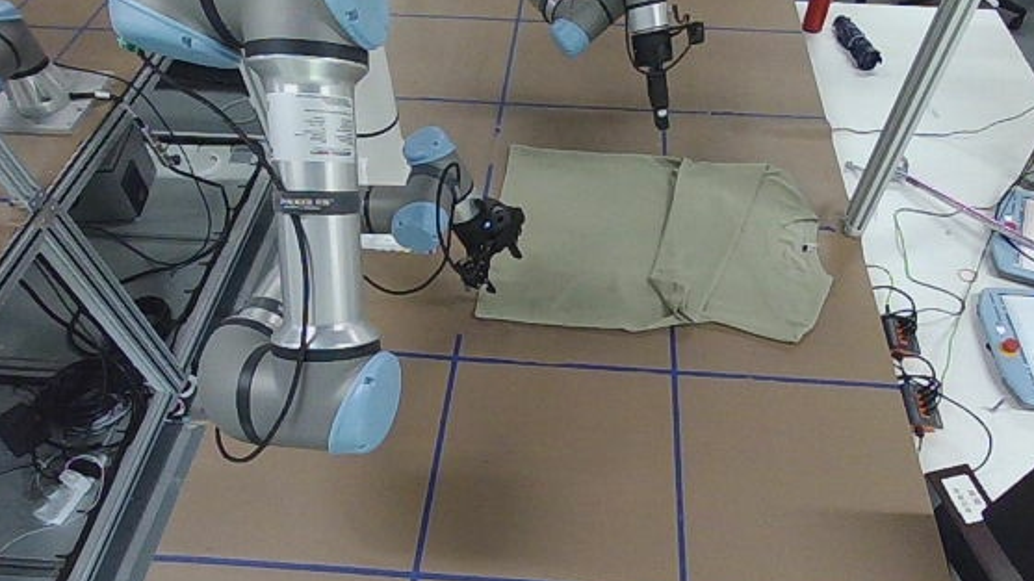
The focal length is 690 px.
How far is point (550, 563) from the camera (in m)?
1.030
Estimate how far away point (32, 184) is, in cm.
152.6
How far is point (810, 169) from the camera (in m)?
1.571
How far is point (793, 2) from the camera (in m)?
2.045
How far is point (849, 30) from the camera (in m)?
2.045
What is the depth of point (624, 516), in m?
1.076
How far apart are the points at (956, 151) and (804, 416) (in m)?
1.078
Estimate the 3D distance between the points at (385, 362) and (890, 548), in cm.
80.9
